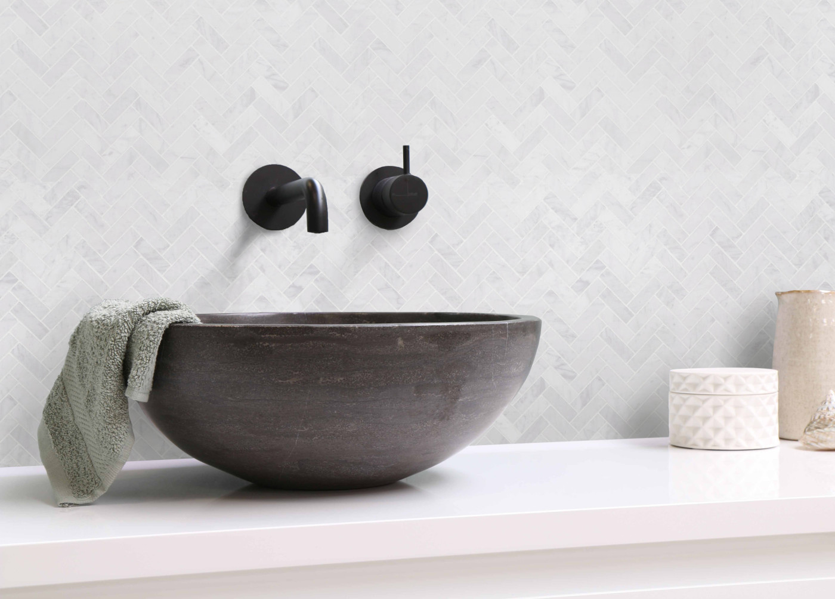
For my lab report, what is the width of the round tap base plate at (265, 208) (mm)? Just the number. 70
How wide is the white ceramic lidded jar, so I know how far to open the claw (mm)? Just the number. 112
Identify whichever of the round tap base plate at (265, 208) and the green towel at (101, 394) lies farther from the camera. round tap base plate
What's the real length of the geometric textured jar lid, longest dimension (mm)? Just the number. 112
